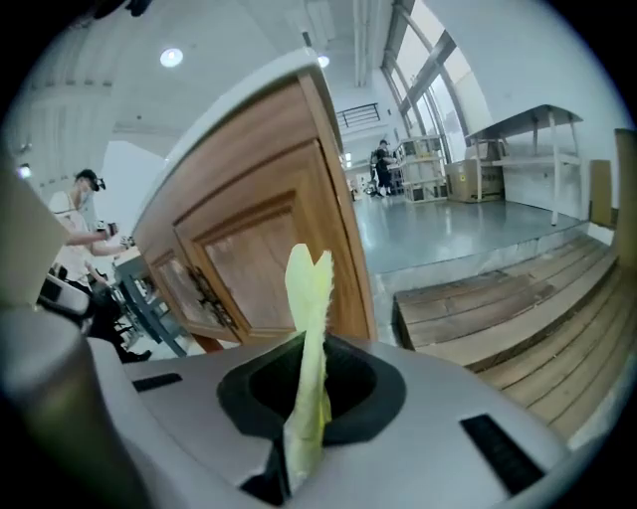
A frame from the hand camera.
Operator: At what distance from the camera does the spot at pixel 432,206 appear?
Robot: Around 1465 mm.
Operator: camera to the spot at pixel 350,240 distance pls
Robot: 148 mm from the camera.
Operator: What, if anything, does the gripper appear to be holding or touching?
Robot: Nothing clearly visible besides its own yellow-green fingers
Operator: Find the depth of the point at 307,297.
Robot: It's 110 mm away.
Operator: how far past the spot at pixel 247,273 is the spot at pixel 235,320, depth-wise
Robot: The spot at pixel 235,320 is 52 mm farther back.
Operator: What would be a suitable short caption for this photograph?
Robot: Fisheye view of a bright indoor workspace
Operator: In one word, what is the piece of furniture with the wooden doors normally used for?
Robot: Storage
